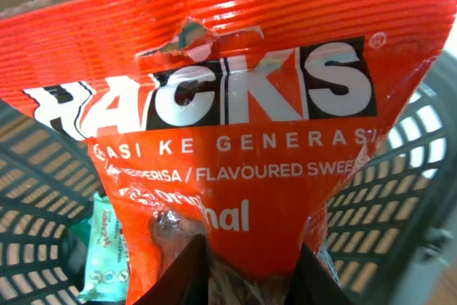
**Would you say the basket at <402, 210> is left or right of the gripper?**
right

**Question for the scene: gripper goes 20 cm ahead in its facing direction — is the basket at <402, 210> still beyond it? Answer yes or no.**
no

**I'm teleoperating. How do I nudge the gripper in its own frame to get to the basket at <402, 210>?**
right by 14.2 cm, down by 7.8 cm, forward by 12.1 cm

